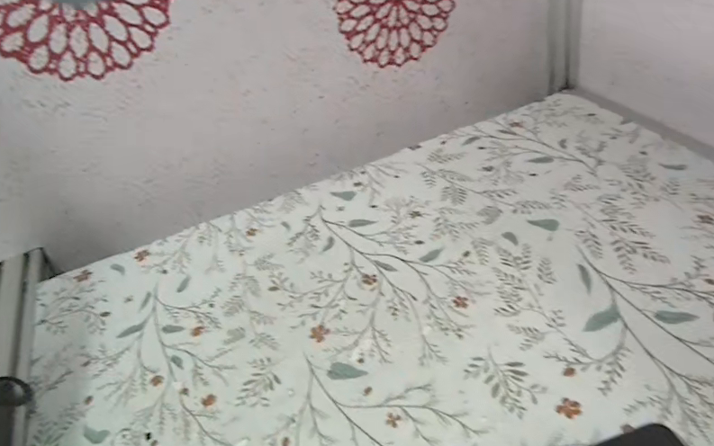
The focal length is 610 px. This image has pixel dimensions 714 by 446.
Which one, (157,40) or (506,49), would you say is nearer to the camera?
(157,40)

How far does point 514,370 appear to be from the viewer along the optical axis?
471mm

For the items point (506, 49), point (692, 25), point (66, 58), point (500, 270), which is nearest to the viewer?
point (500, 270)

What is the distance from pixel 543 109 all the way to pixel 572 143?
3.82 inches

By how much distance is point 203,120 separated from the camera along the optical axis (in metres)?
0.72

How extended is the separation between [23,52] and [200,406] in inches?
15.54

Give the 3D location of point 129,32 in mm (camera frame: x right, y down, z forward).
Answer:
(-248, -195, 640)

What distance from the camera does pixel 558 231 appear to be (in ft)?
1.95

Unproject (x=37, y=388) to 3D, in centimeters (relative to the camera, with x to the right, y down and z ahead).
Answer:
(-27.9, 13.4, 52.9)

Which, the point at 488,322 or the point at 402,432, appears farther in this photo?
the point at 488,322

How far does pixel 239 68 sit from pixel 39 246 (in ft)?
1.01

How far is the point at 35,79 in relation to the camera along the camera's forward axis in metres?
0.63

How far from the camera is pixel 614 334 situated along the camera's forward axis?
0.49 m

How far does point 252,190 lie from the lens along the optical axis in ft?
2.58

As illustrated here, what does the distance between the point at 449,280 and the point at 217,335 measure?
21.5 cm

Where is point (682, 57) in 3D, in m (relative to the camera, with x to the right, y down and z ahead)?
(0.378, -0.182, 0.701)

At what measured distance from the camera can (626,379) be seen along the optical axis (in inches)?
17.75

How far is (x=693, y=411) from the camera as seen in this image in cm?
42.5

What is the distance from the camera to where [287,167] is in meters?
0.79

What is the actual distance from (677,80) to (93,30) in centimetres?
66.8

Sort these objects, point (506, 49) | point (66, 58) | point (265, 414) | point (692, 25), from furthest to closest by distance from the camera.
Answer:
point (506, 49), point (692, 25), point (66, 58), point (265, 414)

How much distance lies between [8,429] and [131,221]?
29.9 centimetres

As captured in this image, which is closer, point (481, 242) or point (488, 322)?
point (488, 322)
